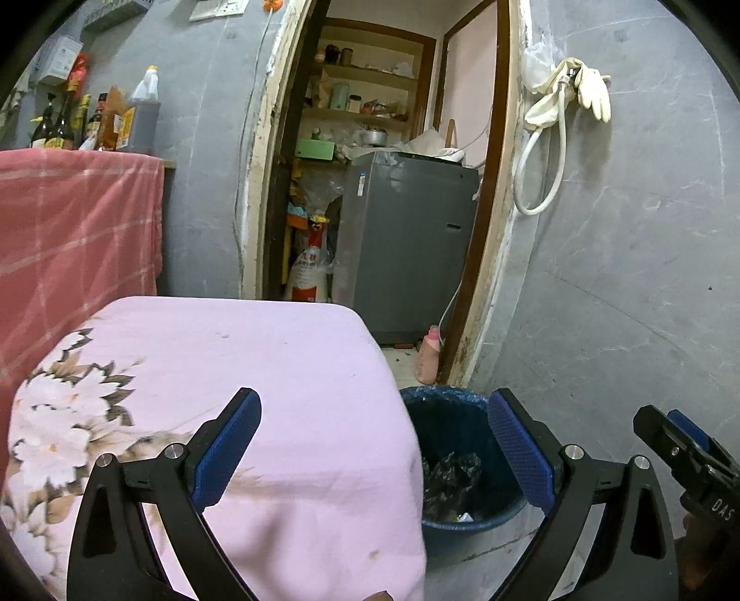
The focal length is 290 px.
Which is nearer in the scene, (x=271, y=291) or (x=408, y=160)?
(x=408, y=160)

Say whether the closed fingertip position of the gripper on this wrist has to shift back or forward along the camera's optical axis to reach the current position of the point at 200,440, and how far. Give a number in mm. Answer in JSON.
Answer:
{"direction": "back", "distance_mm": 60}

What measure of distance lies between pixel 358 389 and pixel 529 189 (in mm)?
811

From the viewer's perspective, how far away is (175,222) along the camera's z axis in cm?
57.5

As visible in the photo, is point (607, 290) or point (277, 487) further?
point (607, 290)

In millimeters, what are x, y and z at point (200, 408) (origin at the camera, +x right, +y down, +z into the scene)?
(-148, 83, 202)

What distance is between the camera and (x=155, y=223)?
19.15 inches

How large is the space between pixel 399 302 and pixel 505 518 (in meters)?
1.033

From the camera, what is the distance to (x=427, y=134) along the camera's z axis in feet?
5.073

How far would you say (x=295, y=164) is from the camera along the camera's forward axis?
1.481m

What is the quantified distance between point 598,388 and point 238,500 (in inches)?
29.73

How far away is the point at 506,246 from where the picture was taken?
2.605 ft

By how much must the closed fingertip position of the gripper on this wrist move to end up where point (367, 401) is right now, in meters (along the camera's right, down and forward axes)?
(-0.004, 0.048, 0.123)

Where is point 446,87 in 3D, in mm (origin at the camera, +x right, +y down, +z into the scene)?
(491, -1480, 1391)

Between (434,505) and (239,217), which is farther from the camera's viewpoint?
(239,217)

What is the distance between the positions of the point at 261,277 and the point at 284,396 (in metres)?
0.572

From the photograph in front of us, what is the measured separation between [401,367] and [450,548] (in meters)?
0.904

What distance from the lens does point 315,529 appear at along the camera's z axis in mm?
140

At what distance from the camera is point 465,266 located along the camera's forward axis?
0.955 metres

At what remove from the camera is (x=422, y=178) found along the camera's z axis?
103.1cm

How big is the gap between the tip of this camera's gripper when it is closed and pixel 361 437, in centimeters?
10.4

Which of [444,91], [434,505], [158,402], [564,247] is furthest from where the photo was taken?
[444,91]

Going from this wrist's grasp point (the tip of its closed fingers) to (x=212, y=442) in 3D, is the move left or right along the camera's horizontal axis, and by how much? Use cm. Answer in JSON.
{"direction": "left", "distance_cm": 4.9}

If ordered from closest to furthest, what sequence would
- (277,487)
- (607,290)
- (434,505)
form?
(277,487)
(434,505)
(607,290)

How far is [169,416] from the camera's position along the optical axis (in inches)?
7.09

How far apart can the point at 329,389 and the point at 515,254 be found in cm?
77.8

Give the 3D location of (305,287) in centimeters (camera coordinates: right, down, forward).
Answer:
(-39.3, -14.4, 162.9)
